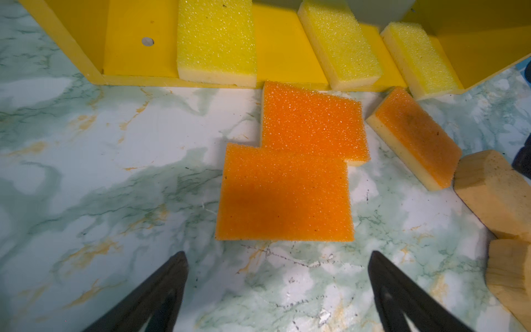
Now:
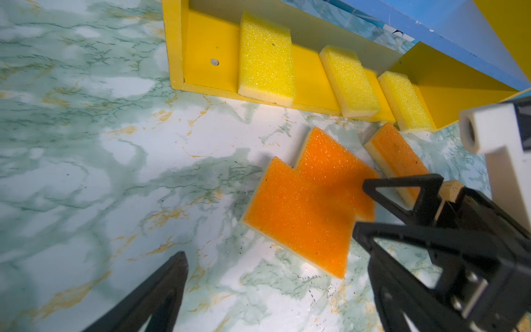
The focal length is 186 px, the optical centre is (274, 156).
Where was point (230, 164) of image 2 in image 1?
[179, 171]
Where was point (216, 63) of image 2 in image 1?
[151, 43]
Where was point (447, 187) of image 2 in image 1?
[480, 161]
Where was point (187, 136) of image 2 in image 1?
[118, 144]
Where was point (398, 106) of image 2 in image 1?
[408, 65]
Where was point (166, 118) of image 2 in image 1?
[89, 125]
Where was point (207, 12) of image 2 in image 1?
out of view
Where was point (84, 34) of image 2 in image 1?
out of view
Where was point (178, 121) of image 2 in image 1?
[105, 127]
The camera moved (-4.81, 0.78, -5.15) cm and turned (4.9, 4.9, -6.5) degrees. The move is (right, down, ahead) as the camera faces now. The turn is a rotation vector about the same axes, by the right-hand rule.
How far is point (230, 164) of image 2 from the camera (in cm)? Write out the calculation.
In image 1: (179, 171)
Lens distortion: small
Without the rotation = (179, 171) rotated by (-4.9, -4.9, 6.5) degrees = (155, 176)
Shift in x = 155 - 230 = -75 px
Pixels from centre = 155 - 274 = -119 px
Depth = (focal length · move right - pixels from centre · move ahead) / shift = (186 · (-4.81) - (-119) · (-5.15)) / (-75) = (-894.66 - 612.85) / (-75) = -1507.51 / (-75) = 20.1 cm
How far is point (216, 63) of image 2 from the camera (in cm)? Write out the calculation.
In image 1: (151, 43)
Lens distortion: small, but non-square pixels can throw off triangulation
Estimated depth ≈ 22.6 cm
